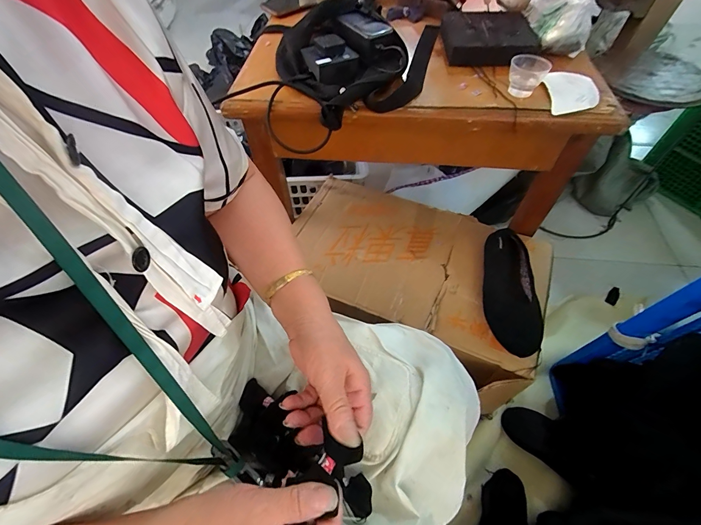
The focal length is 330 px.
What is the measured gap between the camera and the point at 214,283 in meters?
0.249

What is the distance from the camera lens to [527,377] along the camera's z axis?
572mm

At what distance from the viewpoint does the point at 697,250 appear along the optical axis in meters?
1.056

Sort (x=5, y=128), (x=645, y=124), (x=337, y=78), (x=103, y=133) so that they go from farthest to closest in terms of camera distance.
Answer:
(x=645, y=124) → (x=337, y=78) → (x=103, y=133) → (x=5, y=128)

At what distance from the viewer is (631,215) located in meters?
1.145

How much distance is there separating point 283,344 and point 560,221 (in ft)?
3.387

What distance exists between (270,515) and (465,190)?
95.2cm

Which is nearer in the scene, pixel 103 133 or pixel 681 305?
pixel 103 133

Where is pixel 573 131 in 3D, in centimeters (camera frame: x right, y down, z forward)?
(33.6, -19.7, 50.1)

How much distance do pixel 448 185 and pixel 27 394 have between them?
3.374ft

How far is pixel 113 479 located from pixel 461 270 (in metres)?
0.593

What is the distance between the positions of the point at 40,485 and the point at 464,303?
1.940ft

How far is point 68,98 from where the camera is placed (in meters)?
0.169

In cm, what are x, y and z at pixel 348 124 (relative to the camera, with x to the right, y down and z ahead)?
(-0.3, -22.5, 54.0)

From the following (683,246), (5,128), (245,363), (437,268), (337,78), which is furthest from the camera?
(683,246)

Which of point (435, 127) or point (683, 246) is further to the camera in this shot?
point (683, 246)

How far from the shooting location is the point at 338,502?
0.260 metres

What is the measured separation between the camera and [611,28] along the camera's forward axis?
136.2 centimetres

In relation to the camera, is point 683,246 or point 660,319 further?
point 683,246

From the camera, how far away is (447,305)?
0.632m

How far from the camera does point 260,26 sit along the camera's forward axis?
1.807 meters

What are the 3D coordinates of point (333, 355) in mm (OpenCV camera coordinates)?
(-15, 84, 299)

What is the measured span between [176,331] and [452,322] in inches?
19.74
